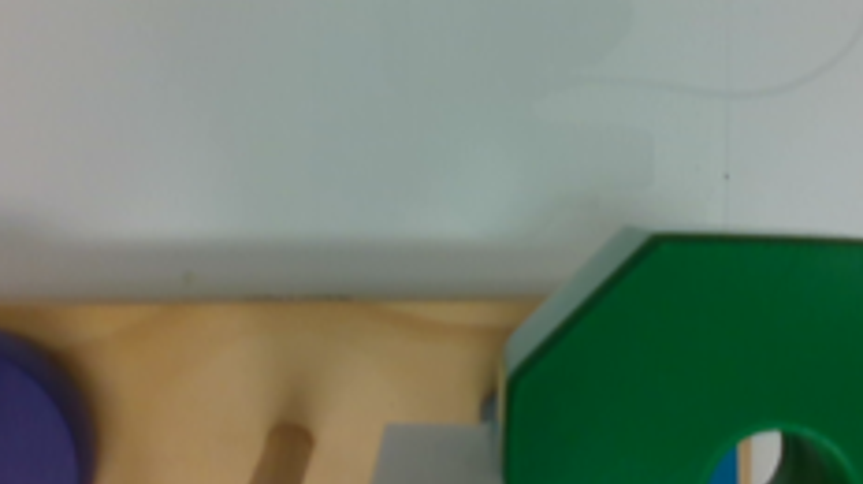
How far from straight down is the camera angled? 8 degrees
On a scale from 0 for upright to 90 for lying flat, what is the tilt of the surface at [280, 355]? 89 degrees
